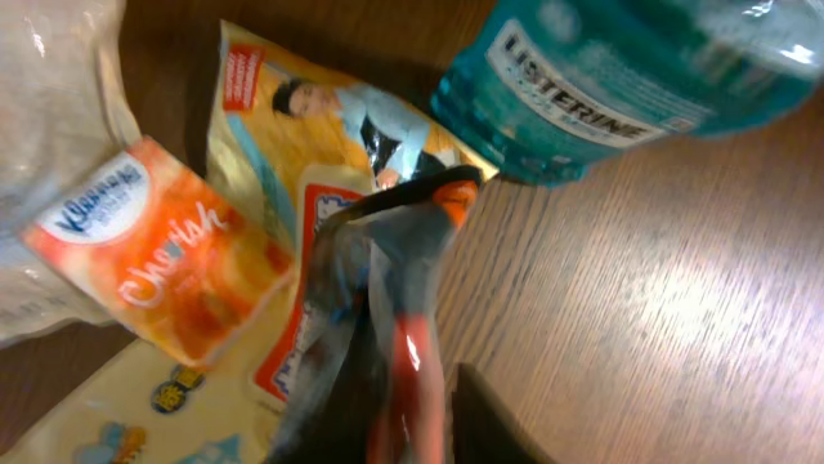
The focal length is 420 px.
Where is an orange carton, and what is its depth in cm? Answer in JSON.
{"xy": [149, 242], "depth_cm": 14.8}
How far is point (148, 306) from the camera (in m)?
0.144
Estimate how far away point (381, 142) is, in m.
0.176
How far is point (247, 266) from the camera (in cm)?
16.0
